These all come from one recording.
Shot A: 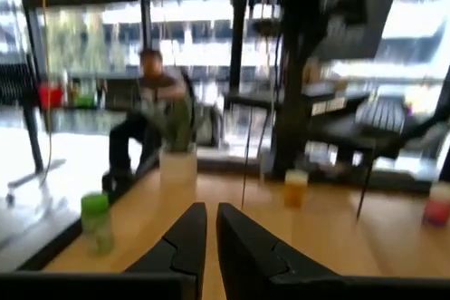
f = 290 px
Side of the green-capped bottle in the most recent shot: left.
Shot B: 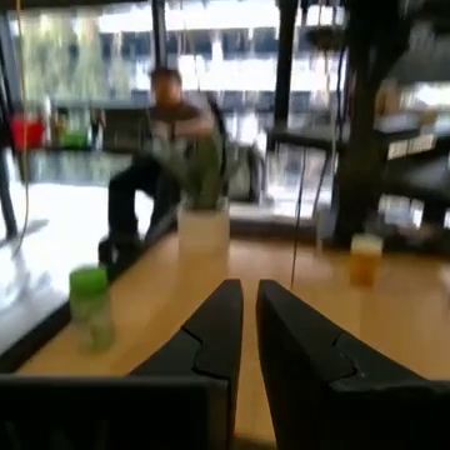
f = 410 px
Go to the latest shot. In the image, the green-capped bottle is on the left.
